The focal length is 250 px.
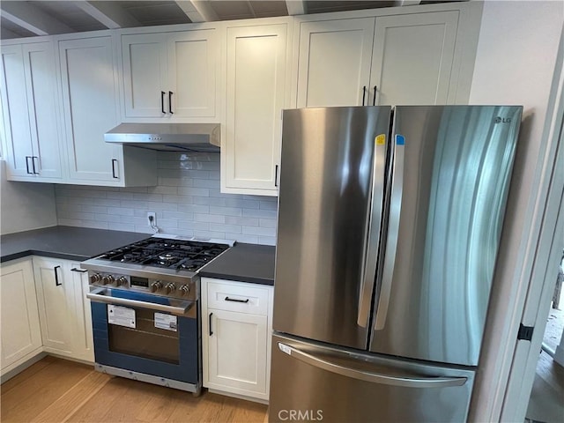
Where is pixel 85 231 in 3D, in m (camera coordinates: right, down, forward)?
(-1.85, 0.19, 2.37)

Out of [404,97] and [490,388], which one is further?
[404,97]

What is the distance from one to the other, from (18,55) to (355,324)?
306cm

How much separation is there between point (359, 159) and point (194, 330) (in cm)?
144

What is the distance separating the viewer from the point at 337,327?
3.90 feet

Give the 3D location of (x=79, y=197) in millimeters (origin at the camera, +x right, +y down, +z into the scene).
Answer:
(-1972, -133, 2443)

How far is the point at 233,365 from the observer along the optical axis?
5.43ft

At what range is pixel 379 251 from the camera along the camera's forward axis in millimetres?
1074

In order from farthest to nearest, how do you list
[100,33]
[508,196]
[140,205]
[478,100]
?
[140,205] → [100,33] → [478,100] → [508,196]

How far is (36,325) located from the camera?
6.35ft

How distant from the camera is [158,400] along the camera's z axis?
1.74 meters

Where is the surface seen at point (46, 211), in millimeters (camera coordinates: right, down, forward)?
(-2294, -4, 2439)

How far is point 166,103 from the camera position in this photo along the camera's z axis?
1.77 meters

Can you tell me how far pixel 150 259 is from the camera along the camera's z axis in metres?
1.72

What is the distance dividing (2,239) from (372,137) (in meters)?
2.92

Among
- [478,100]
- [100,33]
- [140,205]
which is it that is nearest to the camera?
[478,100]

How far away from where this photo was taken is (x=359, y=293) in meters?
1.13

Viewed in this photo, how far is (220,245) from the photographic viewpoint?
208cm

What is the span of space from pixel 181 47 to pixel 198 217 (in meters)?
1.27

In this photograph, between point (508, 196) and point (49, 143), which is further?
point (49, 143)

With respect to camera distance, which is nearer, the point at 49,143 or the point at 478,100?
the point at 478,100

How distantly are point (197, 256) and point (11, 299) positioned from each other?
1.33 metres

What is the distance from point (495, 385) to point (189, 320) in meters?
1.57
